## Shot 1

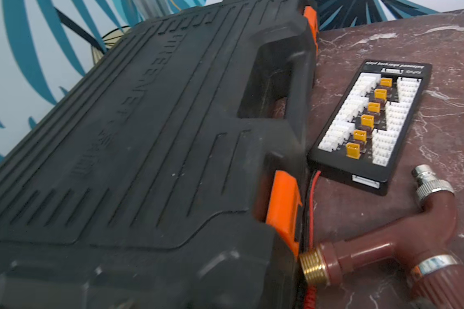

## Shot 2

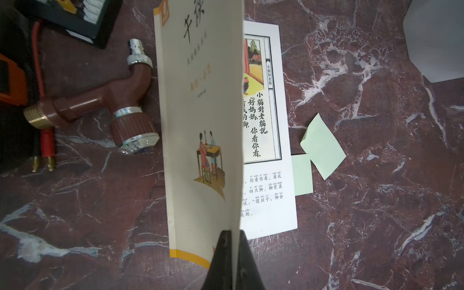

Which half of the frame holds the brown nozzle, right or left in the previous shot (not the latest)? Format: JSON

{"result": "right"}

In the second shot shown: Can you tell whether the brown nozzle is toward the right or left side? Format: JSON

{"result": "left"}

